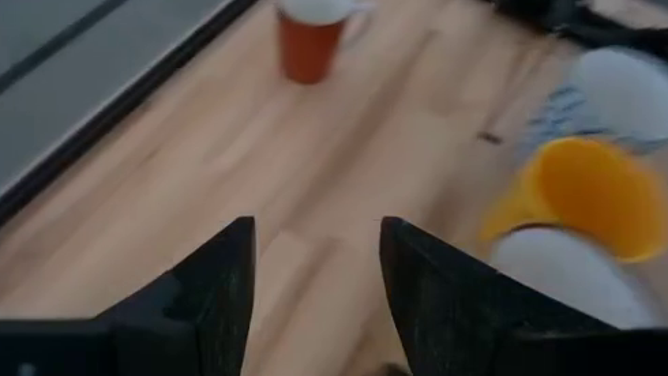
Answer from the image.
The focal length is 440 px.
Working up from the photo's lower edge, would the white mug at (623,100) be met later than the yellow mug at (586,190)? Yes.
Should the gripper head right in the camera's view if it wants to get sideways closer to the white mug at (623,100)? Yes.
